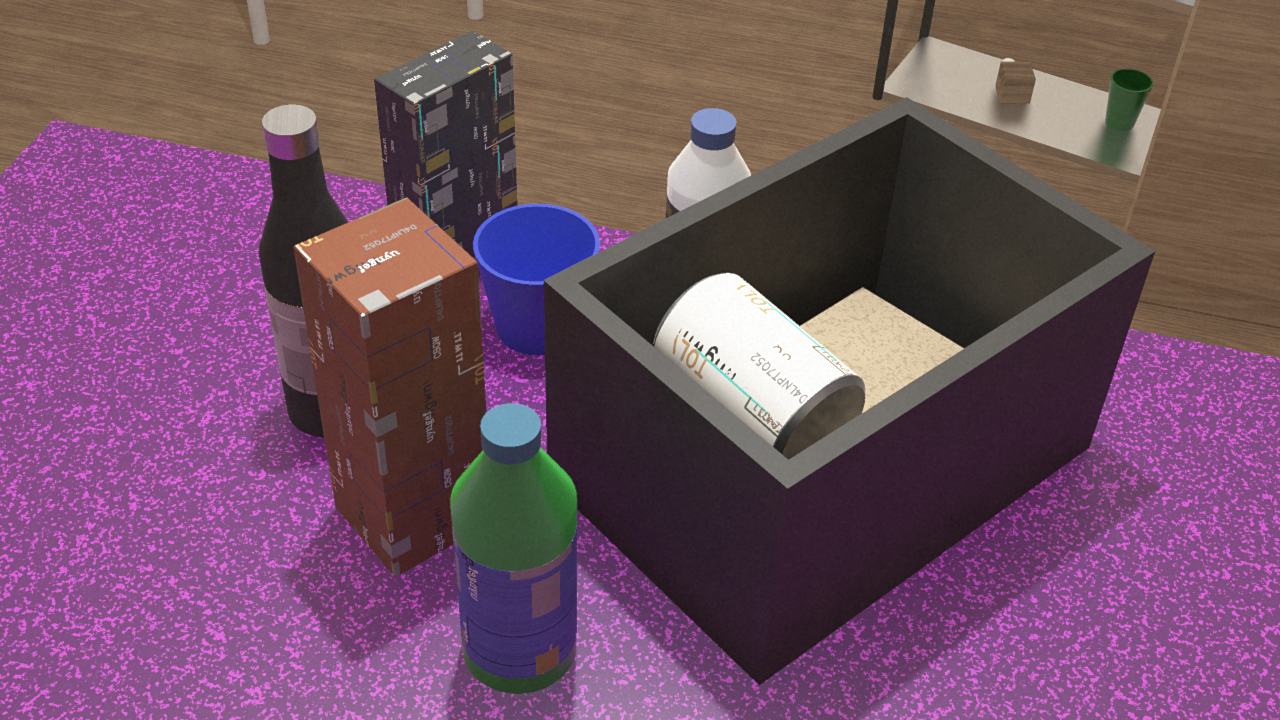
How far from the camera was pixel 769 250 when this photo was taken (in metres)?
0.99

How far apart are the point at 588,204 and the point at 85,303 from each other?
1.36 meters

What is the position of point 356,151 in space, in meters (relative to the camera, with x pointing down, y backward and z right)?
(-0.335, -2.495, -0.456)

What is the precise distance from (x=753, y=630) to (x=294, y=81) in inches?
78.09

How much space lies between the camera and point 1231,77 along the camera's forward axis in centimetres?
200.8

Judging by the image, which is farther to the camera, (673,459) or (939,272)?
(939,272)

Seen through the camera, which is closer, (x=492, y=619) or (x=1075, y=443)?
(x=492, y=619)

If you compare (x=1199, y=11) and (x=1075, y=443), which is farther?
(x=1199, y=11)

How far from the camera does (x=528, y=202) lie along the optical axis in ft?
7.92

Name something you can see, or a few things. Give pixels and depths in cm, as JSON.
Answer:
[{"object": "box", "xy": [451, 134], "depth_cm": 103.5}]

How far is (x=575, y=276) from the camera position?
34.75 inches

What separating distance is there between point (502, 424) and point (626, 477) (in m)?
0.15

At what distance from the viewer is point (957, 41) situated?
9.138 ft

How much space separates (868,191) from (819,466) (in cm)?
30.5

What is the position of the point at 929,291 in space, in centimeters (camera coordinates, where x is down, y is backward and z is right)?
(-4.7, -106.9, 19.9)

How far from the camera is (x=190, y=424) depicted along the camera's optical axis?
1.02 meters

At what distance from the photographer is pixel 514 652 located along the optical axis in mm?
852

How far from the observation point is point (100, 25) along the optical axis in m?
2.74
